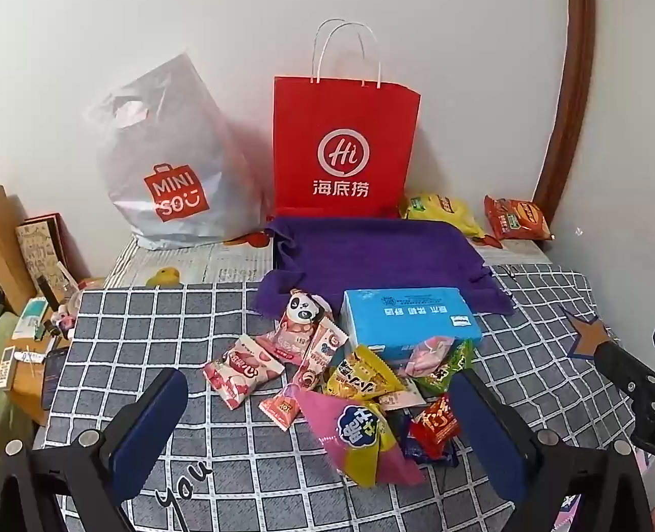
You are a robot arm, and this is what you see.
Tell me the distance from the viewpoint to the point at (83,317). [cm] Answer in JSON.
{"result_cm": 33.8}
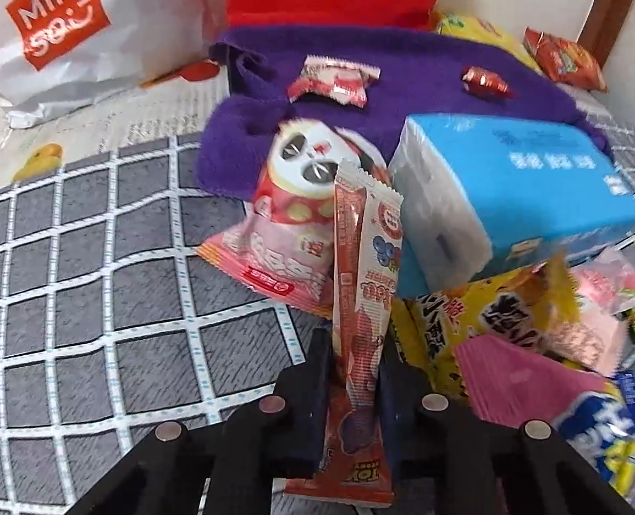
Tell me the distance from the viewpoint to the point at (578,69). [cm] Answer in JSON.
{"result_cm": 38.2}
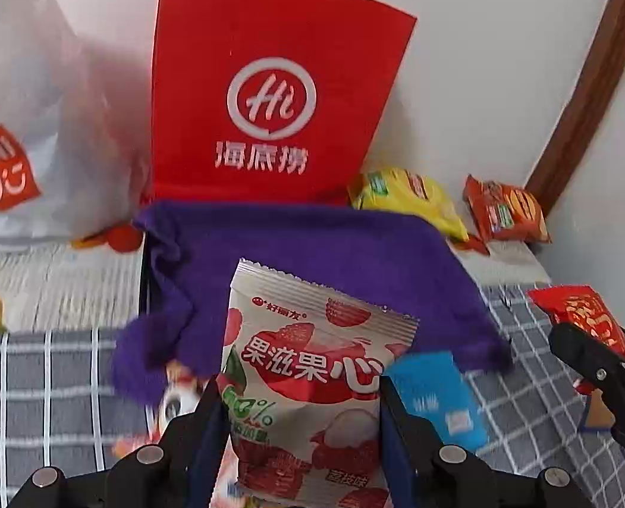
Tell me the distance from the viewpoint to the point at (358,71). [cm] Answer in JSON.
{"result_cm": 31.6}
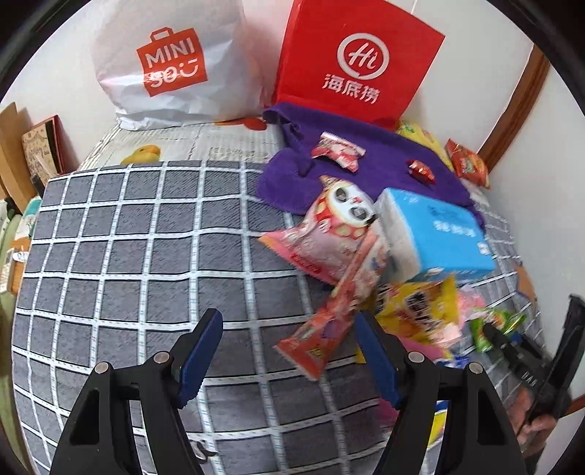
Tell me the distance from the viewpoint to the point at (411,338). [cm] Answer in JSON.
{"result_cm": 13.3}
